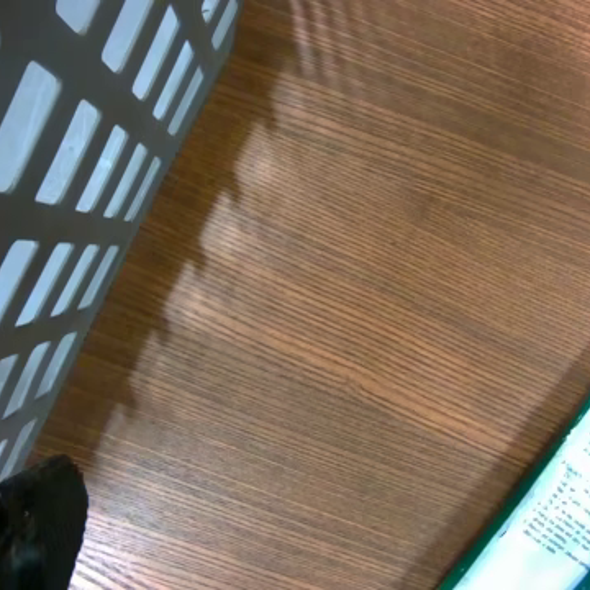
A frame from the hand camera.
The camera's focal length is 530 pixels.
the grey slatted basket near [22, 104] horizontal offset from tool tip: Left 6.5 cm.
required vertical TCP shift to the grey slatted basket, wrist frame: Up 6.1 cm.
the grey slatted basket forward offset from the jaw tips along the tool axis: 3.7 cm.
